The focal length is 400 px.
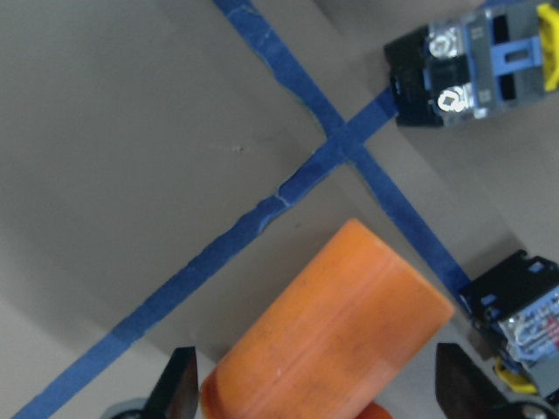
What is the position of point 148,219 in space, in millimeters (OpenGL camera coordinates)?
(-49, -3, -147)

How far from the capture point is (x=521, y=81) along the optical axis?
116 mm

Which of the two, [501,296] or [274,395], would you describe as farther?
[501,296]

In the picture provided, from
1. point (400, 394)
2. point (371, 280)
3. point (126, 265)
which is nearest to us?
point (371, 280)

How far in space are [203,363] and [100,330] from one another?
4.2 cm

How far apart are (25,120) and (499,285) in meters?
0.182

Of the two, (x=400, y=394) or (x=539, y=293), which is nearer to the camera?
(x=539, y=293)

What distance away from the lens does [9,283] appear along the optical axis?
146mm

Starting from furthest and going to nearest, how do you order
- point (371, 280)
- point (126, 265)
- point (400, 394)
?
point (400, 394), point (126, 265), point (371, 280)

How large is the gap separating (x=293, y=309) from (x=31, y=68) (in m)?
0.117

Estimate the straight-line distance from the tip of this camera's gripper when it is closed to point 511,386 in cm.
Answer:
8.1

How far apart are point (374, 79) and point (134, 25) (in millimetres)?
85

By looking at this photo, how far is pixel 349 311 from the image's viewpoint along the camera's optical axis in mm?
125

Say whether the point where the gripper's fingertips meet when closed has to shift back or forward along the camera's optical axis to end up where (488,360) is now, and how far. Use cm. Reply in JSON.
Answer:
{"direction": "forward", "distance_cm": 1.9}

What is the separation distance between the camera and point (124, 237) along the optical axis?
0.148 meters

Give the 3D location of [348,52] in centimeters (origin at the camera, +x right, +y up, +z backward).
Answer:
(2.4, 5.6, -14.4)

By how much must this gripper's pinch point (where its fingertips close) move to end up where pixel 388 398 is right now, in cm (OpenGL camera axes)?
(3.4, -2.5, -1.7)

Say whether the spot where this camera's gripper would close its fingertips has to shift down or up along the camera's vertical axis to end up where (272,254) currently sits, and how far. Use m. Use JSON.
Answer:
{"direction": "up", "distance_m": 0.041}

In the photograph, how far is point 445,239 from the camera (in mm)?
164

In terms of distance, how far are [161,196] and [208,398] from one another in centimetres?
7.1

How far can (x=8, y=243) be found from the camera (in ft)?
0.469

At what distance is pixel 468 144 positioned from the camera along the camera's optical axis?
0.514 ft

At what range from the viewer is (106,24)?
0.435 feet

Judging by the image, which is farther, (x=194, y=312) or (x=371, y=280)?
(x=194, y=312)

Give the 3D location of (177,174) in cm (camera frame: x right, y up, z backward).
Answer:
(-3.7, 1.3, -14.5)

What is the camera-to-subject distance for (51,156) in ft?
0.456

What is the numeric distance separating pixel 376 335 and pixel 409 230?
51mm
